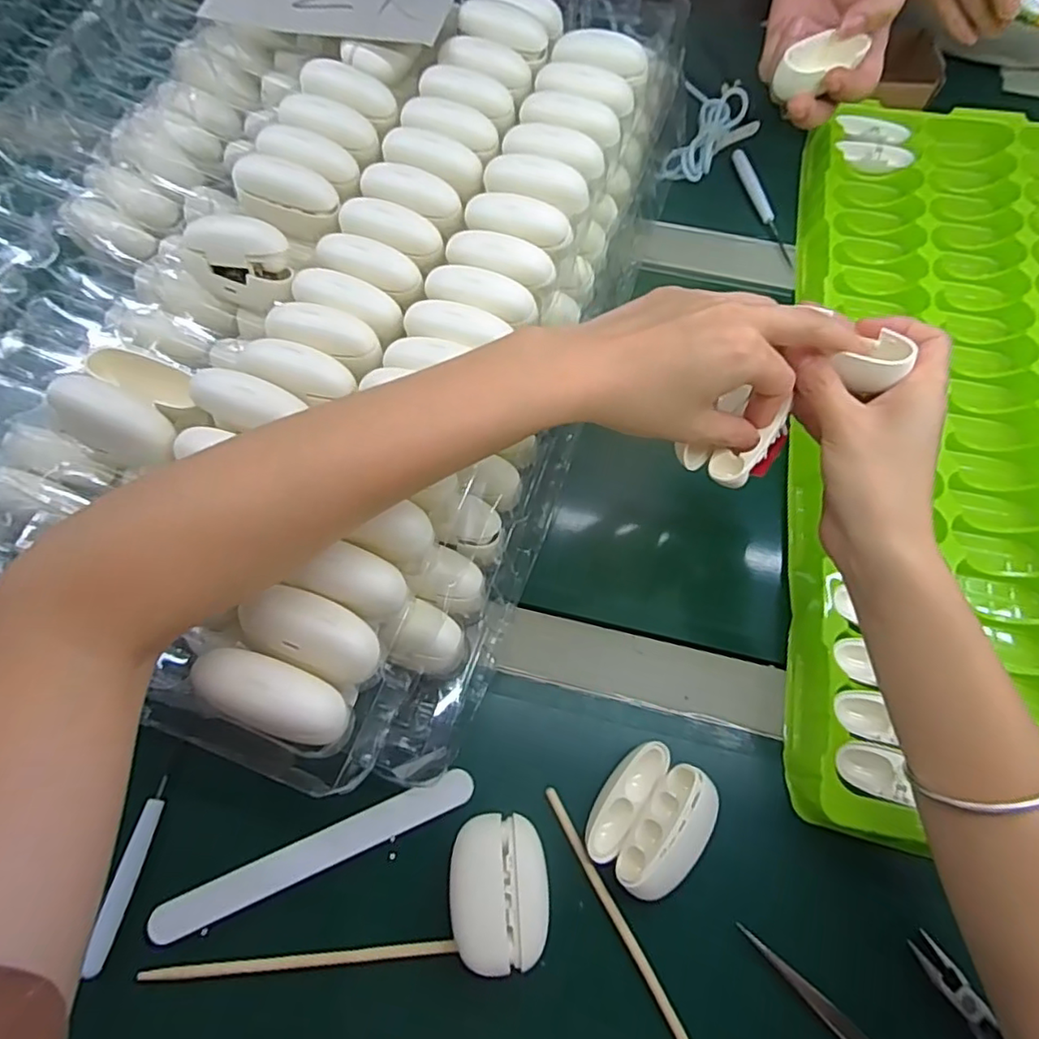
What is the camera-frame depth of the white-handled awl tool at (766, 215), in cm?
51.4
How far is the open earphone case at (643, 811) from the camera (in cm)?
32.5
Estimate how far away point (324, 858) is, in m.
0.324
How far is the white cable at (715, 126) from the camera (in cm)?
52.7
